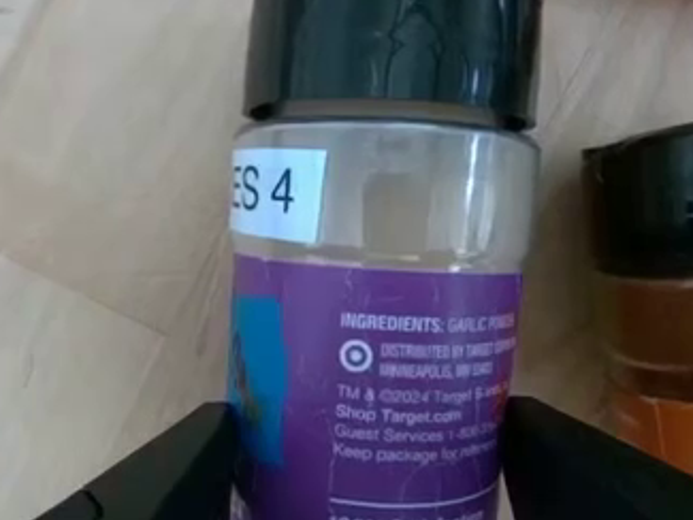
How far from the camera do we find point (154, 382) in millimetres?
124

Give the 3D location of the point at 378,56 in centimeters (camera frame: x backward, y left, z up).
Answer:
(-8.3, -0.4, 2.4)

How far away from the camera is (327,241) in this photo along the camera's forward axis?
85 millimetres

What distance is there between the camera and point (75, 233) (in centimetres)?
11.9

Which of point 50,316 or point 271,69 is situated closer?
point 271,69

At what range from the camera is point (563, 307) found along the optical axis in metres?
0.13

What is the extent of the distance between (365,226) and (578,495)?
40 millimetres

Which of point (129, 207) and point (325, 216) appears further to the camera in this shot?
point (129, 207)

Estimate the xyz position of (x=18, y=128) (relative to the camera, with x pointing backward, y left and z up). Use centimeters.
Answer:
(-11.6, 5.6, 2.2)

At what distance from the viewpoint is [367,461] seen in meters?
0.09

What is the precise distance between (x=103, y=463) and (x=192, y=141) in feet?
0.20

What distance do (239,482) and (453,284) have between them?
1.63 inches

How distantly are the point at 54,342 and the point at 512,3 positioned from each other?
0.09 metres

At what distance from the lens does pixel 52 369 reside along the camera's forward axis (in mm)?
122

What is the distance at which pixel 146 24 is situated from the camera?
0.382ft

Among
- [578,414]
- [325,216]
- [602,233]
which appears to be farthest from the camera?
[578,414]

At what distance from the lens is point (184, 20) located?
117mm

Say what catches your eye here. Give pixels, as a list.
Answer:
- clear spice jar [384,314]
